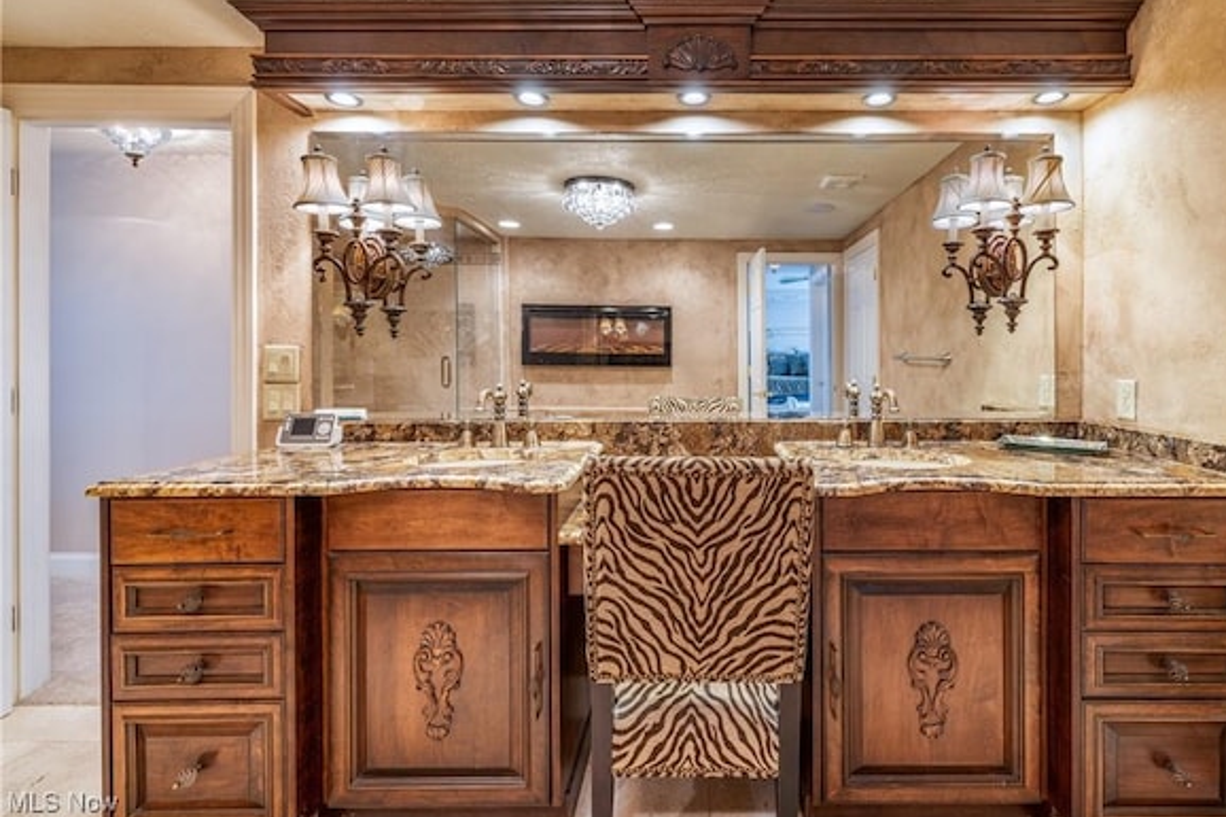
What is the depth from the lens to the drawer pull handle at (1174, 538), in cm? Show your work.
Edges: (1134, 532), (1215, 535)
True size parallel to the image plane ~ 18.8 cm
Apparent size = sqrt((1215 - 1134)**2 + (535 - 532)**2) = 81 px
Focal length ~ 650 px
Distance = focal length * true size / apparent size = 650 * 18.8 / 81 = 150.9 cm
